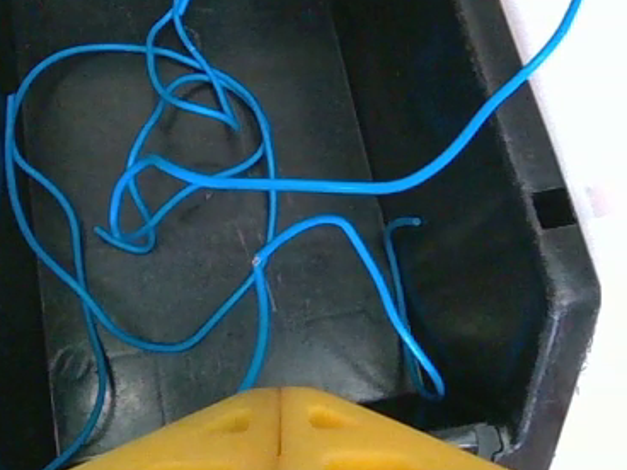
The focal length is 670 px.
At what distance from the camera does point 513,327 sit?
0.428 feet

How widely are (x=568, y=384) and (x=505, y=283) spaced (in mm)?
22

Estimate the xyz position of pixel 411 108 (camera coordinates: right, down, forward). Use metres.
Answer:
(0.023, -0.030, 0.158)

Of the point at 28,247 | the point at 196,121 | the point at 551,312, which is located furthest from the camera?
the point at 196,121

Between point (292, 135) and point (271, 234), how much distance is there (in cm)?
3.1

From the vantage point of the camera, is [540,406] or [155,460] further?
[540,406]

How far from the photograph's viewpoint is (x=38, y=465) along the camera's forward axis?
0.497ft

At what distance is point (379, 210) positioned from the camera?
0.634 feet

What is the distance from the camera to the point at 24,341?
0.154 metres

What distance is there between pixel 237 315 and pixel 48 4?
0.110 m

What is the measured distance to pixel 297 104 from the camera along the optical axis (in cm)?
19.7

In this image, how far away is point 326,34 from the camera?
204 millimetres

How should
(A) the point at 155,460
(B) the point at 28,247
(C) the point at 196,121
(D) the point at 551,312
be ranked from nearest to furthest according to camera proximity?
(A) the point at 155,460 → (D) the point at 551,312 → (B) the point at 28,247 → (C) the point at 196,121

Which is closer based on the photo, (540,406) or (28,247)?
(540,406)

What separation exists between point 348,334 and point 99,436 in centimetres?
7.0

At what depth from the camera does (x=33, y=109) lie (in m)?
0.184

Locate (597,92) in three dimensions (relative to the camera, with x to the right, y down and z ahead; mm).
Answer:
(91, -46, 216)

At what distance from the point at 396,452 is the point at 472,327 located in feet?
0.251

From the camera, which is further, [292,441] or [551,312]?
[551,312]

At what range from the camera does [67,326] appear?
0.173 meters

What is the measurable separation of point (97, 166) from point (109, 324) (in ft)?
0.161

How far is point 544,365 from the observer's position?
4.91 inches

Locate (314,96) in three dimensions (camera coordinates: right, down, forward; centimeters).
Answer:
(0.0, -4.2, 19.9)
